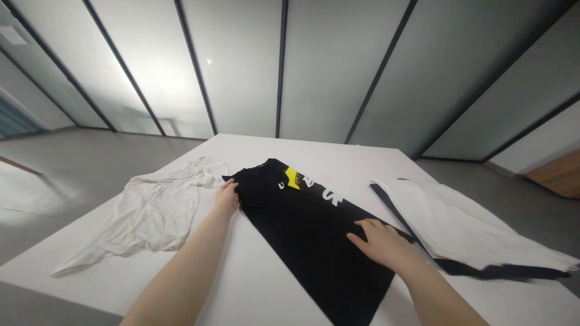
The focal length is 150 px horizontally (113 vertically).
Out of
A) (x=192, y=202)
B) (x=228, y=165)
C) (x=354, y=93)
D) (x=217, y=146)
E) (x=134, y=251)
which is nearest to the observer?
(x=134, y=251)

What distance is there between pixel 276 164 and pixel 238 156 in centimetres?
21.8

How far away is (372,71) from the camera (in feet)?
5.226

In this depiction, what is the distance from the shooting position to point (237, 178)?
0.611 m

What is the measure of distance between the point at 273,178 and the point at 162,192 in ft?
1.363

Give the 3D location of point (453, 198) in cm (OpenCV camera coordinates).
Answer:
(56.2, 16.3, 57.9)

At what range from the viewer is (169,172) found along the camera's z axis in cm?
55.9

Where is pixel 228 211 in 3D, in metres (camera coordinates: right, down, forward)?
(-0.179, 0.184, 0.415)

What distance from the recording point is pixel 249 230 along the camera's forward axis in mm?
411

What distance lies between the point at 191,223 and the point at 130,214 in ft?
0.653

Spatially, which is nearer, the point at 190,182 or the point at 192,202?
the point at 192,202

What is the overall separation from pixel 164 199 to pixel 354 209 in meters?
0.641

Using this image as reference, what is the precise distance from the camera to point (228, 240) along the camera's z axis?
37.5 cm

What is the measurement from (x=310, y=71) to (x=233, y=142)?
1.428 metres

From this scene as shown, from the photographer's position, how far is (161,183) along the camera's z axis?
53.7 cm

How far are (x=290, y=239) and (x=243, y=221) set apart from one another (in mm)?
148

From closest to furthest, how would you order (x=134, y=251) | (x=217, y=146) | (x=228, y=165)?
(x=134, y=251), (x=228, y=165), (x=217, y=146)

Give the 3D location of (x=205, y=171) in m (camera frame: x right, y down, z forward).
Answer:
(-0.373, 0.047, 0.620)

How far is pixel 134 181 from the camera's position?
52.6 cm

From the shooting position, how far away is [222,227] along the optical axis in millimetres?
374

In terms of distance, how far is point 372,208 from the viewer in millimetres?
529

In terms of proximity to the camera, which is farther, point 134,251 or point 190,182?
point 190,182
